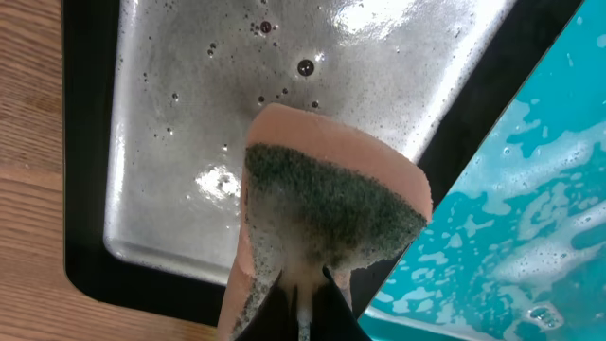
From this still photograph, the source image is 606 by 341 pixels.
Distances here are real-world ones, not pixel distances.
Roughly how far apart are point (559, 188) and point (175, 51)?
24.7 cm

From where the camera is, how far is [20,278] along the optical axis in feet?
0.82

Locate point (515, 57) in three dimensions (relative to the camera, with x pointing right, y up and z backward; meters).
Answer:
(0.096, 0.052, -0.138)

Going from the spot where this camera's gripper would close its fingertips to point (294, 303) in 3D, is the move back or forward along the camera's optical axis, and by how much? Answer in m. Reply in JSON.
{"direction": "back", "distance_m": 0.024}

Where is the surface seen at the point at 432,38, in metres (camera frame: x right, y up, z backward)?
(0.064, 0.067, -0.153)

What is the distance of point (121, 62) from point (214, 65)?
0.158 feet

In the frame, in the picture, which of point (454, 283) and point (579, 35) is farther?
point (454, 283)

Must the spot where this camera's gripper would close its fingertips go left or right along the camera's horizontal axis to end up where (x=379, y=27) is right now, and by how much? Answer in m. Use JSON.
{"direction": "right", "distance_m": 0.038}

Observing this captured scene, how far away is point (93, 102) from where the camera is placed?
6.08 inches

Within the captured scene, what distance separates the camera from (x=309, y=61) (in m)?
0.16

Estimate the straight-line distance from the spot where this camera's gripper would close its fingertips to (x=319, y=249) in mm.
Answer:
13

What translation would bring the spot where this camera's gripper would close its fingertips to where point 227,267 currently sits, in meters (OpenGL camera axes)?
(-0.056, -0.038, -0.135)

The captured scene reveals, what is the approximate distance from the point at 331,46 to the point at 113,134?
134mm

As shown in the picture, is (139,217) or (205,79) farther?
(139,217)

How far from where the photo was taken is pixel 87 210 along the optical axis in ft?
0.61

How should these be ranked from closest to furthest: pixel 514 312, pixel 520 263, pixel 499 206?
pixel 499 206, pixel 520 263, pixel 514 312

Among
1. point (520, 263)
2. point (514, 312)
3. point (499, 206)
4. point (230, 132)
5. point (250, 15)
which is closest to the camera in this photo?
point (250, 15)

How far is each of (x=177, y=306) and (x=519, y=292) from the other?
0.873 ft

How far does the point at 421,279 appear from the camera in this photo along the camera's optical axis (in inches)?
9.49

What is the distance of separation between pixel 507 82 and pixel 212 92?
0.478ft

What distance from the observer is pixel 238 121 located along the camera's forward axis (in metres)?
0.18

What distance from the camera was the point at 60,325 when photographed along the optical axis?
0.918 ft

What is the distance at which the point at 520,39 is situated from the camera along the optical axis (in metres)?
0.14

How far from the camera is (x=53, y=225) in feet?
0.73

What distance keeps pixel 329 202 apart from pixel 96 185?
0.529 feet

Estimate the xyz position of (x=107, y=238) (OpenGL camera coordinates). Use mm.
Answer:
(-138, -47, -214)

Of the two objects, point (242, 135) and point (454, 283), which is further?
point (454, 283)
